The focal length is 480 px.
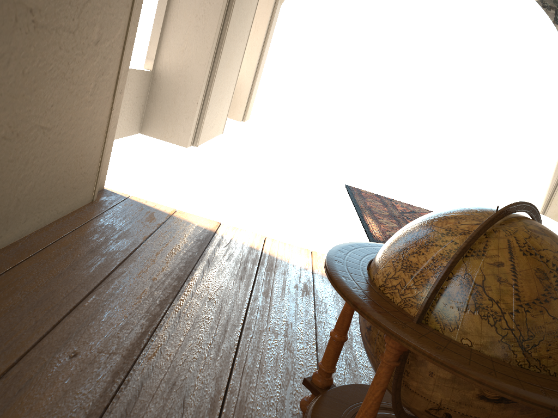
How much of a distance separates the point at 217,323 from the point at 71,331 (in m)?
0.92

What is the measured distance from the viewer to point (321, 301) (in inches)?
160

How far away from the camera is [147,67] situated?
8.48 meters

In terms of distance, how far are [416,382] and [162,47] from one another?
26.5 feet

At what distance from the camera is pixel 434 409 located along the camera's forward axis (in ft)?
5.57

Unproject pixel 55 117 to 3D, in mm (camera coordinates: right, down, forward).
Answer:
(-1610, -730, 3476)

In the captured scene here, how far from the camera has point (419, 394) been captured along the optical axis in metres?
1.70

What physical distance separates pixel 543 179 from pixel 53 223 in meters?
18.1

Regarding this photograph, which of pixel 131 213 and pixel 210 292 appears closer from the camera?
pixel 210 292

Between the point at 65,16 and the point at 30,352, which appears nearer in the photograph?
the point at 30,352

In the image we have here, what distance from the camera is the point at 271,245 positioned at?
506 centimetres

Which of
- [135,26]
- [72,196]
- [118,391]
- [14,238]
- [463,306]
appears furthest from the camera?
[135,26]

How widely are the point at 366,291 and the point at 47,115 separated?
270 centimetres

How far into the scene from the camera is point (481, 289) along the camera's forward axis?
61.9 inches

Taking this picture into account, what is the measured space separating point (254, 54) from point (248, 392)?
14.8 m

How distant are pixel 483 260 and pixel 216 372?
1.65 meters

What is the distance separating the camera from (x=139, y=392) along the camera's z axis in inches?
92.7

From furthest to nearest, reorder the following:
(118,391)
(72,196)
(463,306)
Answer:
(72,196)
(118,391)
(463,306)

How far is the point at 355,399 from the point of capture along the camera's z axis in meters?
2.41

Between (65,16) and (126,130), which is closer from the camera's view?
(65,16)

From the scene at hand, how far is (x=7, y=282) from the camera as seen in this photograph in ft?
9.59

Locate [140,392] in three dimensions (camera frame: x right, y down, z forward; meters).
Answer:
(-0.68, 0.85, 2.35)

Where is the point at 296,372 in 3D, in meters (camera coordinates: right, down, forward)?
(0.10, 0.94, 2.93)
